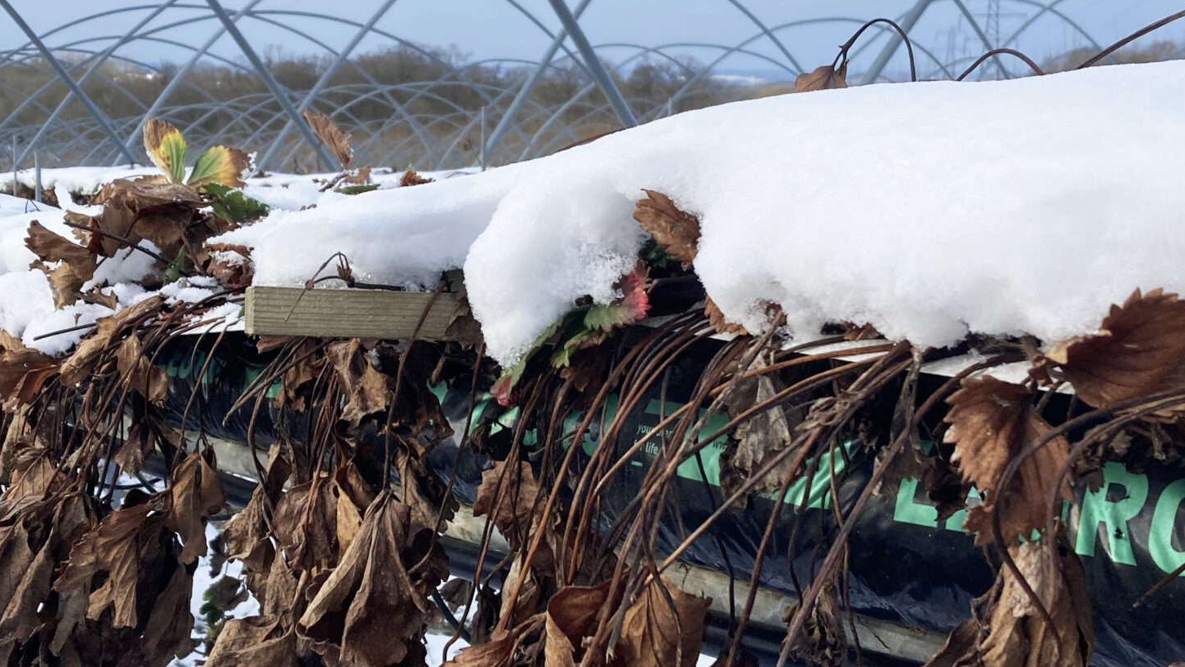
| distance from camera to the wooden plank seen at (352,313) | 1.40 meters. |
